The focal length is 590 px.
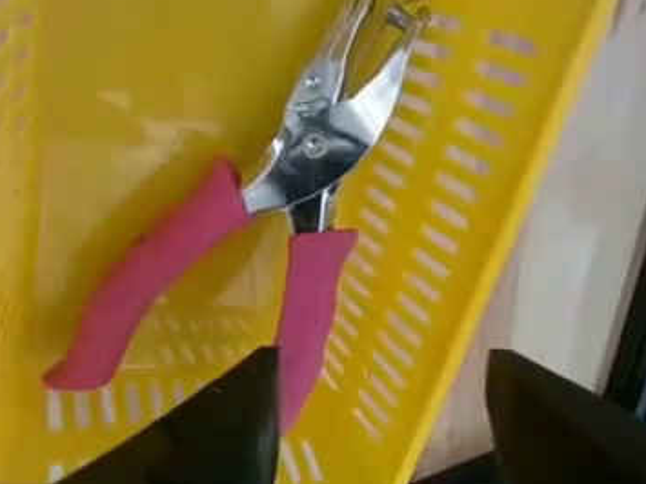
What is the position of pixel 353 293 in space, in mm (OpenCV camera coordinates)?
(10, 16, 179)

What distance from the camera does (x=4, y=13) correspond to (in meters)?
0.093

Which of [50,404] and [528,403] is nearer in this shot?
[528,403]

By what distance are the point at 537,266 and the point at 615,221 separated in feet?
0.132

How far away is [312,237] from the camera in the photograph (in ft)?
0.470

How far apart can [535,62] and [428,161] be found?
1.44 inches

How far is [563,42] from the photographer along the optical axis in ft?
0.403

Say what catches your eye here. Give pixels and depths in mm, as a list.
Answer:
- yellow tray (477, 215): 143 mm

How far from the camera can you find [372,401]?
0.173 meters

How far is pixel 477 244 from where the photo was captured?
144mm

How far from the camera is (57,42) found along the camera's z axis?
135 millimetres

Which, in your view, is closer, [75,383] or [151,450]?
[151,450]

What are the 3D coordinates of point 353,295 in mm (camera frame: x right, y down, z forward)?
(10, 16, 179)

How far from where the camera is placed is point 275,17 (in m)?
0.151

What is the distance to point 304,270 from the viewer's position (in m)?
0.143

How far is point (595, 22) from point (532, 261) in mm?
128

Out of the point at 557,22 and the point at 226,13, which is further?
the point at 226,13

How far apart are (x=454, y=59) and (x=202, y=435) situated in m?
0.111
